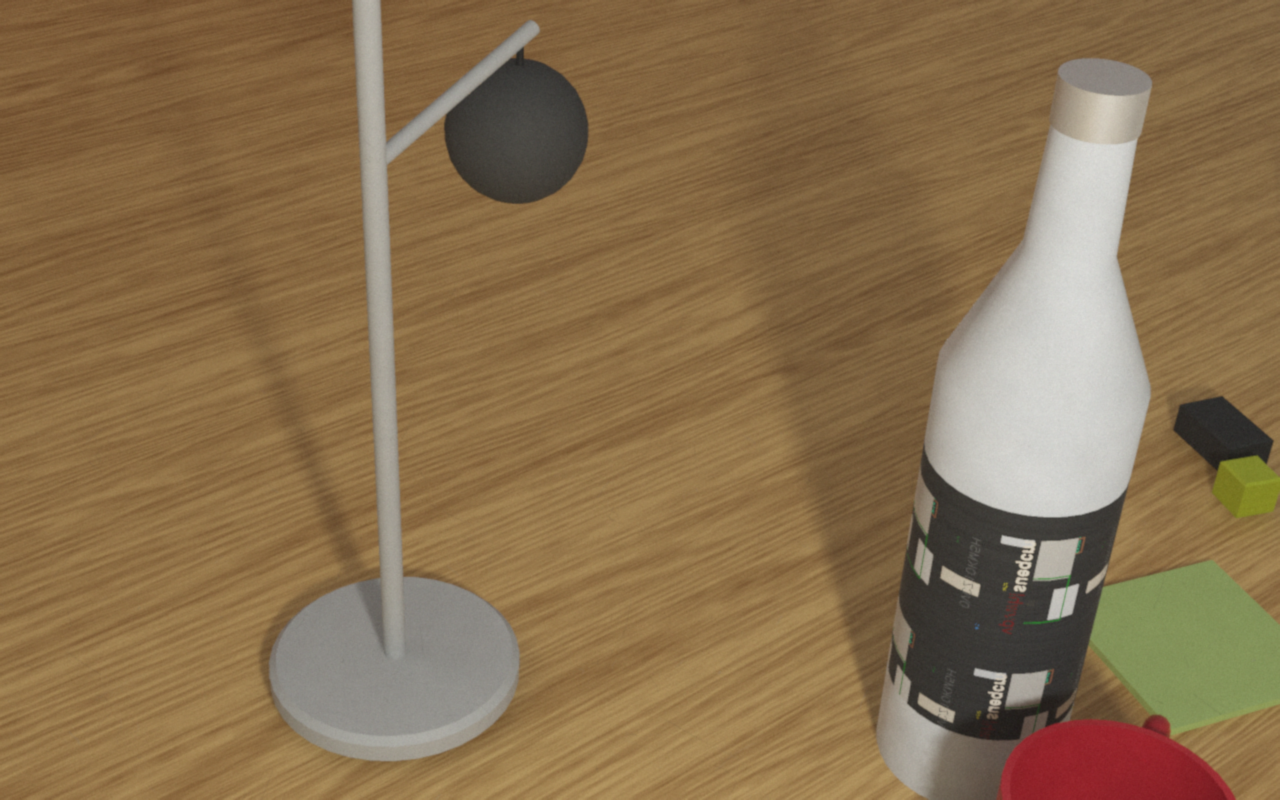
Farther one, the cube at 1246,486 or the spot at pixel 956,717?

cube at 1246,486

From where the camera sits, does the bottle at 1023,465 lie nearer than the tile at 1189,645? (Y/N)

Y

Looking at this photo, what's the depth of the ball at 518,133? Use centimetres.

66.1

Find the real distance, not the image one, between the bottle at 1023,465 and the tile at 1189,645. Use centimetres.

22.9

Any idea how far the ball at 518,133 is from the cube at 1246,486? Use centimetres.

42.5

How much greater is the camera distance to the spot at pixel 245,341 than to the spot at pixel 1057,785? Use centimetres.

32.5

